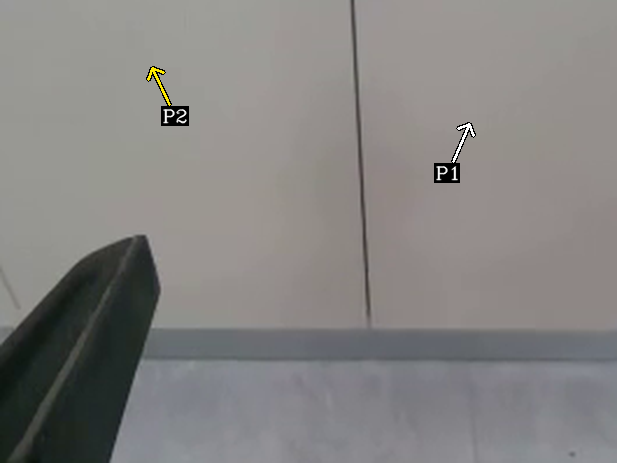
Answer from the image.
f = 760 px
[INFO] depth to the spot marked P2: 0.704 metres
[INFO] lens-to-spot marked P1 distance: 0.705 metres
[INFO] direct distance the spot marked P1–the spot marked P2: 0.290 metres
